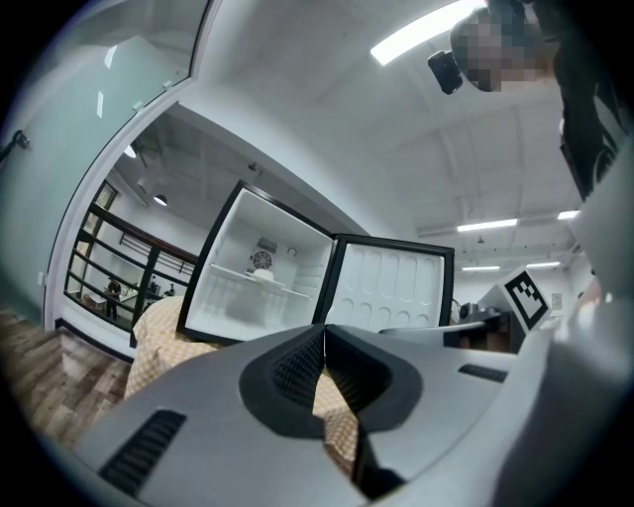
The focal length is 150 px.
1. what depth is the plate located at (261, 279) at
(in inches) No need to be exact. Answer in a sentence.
Looking through the camera, the plate located at (261, 279) is about 18 inches away.
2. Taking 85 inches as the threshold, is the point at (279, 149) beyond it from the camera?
no
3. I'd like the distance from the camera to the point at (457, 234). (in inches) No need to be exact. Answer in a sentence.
The range from the camera to the point at (457, 234) is 134 inches.
